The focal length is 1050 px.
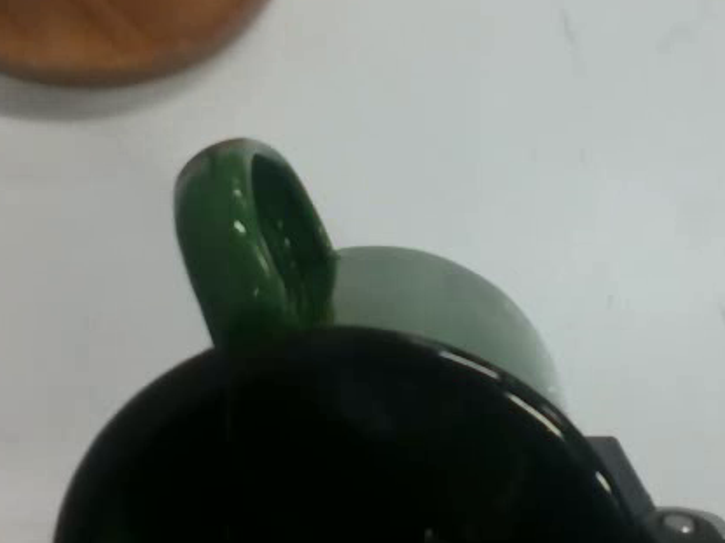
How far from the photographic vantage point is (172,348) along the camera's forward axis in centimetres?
32.7

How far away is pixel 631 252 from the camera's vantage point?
350 millimetres

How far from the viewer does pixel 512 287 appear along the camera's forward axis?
0.34m

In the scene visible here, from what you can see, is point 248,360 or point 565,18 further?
point 565,18

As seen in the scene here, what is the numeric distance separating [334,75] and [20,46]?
0.328 ft

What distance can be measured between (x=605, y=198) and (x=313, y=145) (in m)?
0.10

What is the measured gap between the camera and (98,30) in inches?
13.59

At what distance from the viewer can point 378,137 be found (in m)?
0.36

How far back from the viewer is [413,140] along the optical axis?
1.169ft

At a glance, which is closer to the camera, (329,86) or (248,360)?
(248,360)

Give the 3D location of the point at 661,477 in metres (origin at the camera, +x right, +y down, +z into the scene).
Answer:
(0.093, 0.064, 0.326)

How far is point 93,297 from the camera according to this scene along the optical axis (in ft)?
1.08

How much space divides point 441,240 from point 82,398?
12.3 cm

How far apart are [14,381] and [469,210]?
15.2 cm

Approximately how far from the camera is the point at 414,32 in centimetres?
37.0

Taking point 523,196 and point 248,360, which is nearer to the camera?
point 248,360

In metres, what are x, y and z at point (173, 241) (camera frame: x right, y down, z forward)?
(-0.060, -0.009, 0.338)

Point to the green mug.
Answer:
(413,337)
